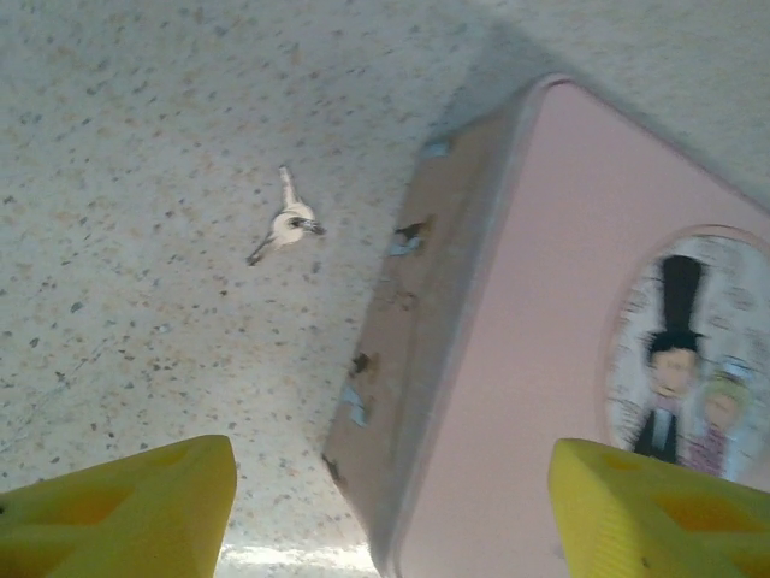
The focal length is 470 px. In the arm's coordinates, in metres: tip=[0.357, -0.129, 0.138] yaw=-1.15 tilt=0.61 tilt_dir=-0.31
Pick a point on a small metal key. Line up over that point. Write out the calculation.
Small metal key: pixel (295, 222)
Going straight down, the gripper lands at: (273, 358)
Offset right in the picture ≈ 0.009 m
Offset up in the picture ≈ 0.060 m
Picture right, in the arm's axes = (cos(yaw), sin(yaw)) = (cos(-1.15), sin(-1.15)) = (0.408, -0.913)
Picture up, in the arm's axes = (-sin(yaw), cos(yaw)) = (0.913, 0.408)
Move = offset right × picture right + offset up × picture up = 0.009 × (0.408, -0.913) + 0.060 × (0.913, 0.408) = (0.058, 0.016) m
Target = tip + move = (0.357, -0.129) + (0.058, 0.016) = (0.415, -0.113) m
Length of the move = √(0.058² + 0.016²) = 0.060 m
Lined up to begin with (within 0.02 m)? 0.060 ≥ 0.02, so no
